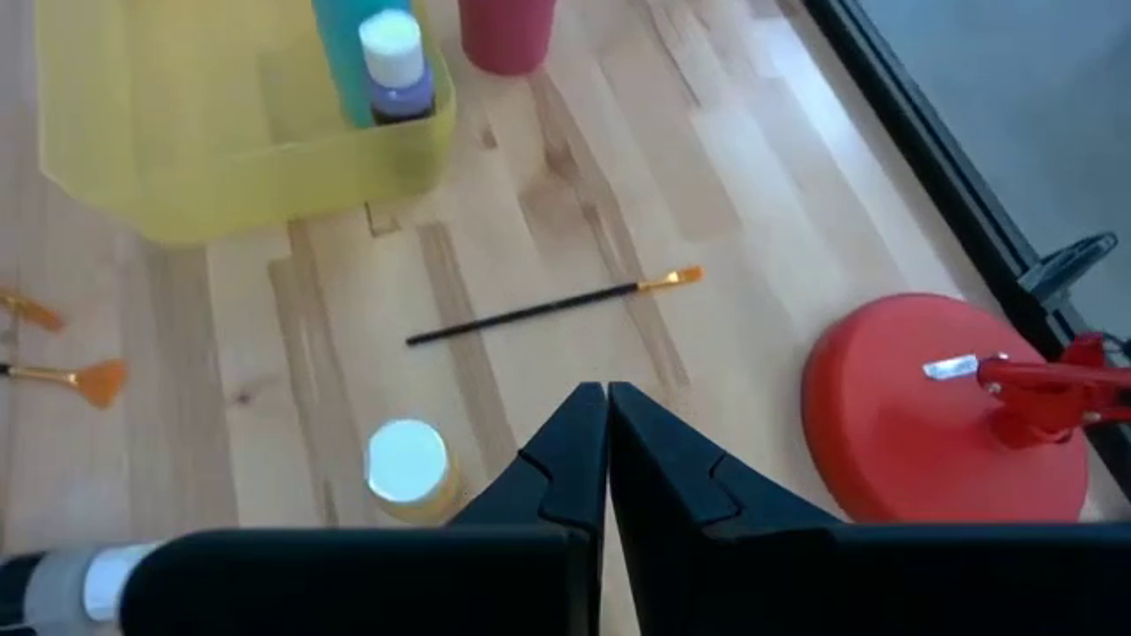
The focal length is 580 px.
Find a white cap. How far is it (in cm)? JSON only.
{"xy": [391, 29], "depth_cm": 25.3}
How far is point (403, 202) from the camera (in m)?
0.34
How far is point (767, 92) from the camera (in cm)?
40.5
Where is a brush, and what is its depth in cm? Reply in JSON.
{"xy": [681, 276], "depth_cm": 33.7}
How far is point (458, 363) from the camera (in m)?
0.30
